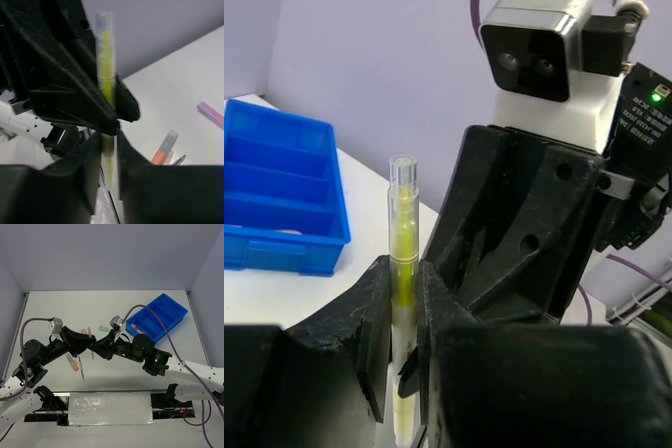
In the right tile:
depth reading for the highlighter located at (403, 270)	4.9in
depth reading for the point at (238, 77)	31.1in
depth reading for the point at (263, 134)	27.7in
